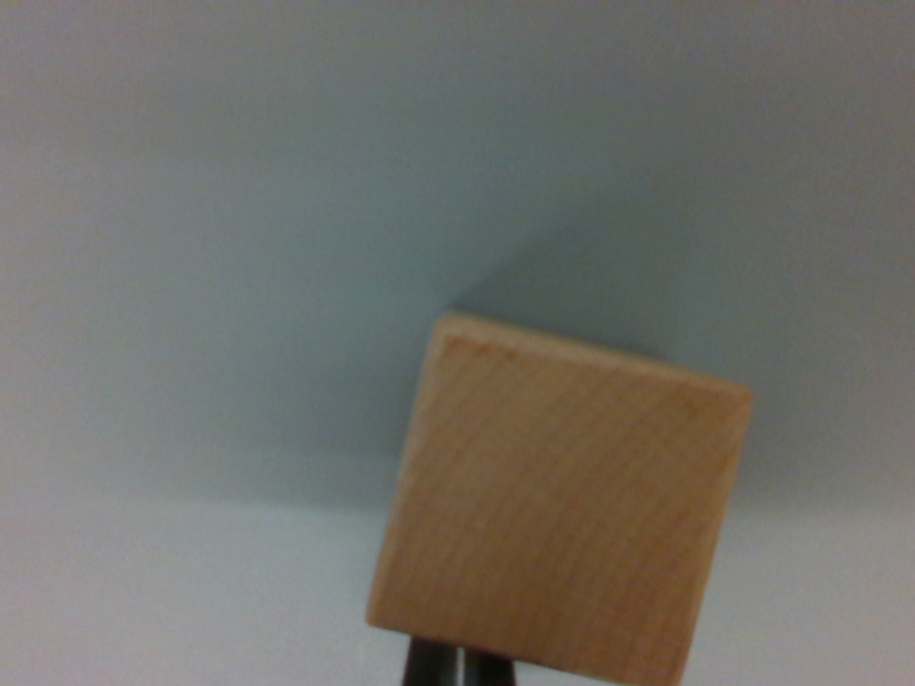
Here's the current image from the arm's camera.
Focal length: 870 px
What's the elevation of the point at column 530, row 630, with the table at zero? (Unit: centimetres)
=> 3.4 centimeters
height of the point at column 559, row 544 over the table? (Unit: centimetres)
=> 3.4 centimeters
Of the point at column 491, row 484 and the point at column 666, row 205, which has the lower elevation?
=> the point at column 666, row 205
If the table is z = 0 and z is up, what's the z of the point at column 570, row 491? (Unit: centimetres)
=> 3.4 centimeters
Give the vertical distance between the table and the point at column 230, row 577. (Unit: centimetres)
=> 0.0 centimeters
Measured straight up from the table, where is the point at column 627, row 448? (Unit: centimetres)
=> 3.4 centimeters
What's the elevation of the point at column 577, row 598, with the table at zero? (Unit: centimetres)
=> 3.4 centimeters
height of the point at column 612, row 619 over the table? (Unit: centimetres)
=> 3.4 centimeters
